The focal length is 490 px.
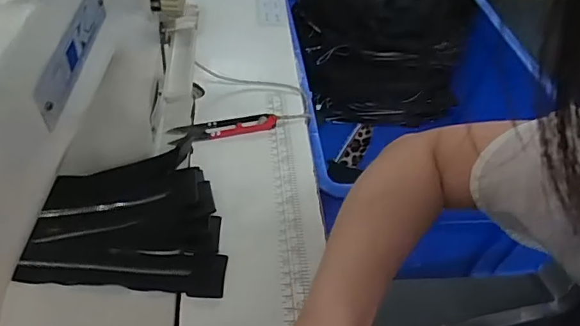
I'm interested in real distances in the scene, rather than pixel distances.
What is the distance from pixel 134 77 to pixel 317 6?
37.5 cm

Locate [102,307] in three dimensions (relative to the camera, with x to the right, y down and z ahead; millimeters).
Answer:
(-128, 99, 335)

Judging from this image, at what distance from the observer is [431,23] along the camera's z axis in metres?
0.79

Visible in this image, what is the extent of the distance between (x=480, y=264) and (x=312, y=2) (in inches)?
18.41

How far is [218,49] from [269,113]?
0.18 metres

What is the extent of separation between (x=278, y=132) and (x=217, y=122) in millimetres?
60

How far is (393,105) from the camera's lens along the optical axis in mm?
865

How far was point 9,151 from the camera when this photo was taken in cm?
17.0

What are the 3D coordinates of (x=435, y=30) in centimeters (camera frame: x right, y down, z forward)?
(23.6, -21.6, 80.0)

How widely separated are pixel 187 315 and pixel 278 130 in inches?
8.20

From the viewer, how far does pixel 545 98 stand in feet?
2.80

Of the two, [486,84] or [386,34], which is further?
[486,84]

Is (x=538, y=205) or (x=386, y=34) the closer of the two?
(x=538, y=205)

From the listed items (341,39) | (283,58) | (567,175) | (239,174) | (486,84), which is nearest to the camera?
(567,175)

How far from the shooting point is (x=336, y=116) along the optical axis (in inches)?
34.30

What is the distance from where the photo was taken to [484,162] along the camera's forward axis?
0.33 m

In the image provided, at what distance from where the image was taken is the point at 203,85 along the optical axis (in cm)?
51.9

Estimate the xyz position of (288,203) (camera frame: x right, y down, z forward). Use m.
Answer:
(-0.001, 0.035, 0.418)

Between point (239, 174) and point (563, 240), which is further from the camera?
point (239, 174)

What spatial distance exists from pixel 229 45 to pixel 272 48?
0.06m

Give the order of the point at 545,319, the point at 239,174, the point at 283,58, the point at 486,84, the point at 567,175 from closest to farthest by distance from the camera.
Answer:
the point at 567,175 < the point at 239,174 < the point at 283,58 < the point at 486,84 < the point at 545,319

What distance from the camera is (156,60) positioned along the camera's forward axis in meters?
0.50

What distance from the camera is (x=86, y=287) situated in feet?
1.12
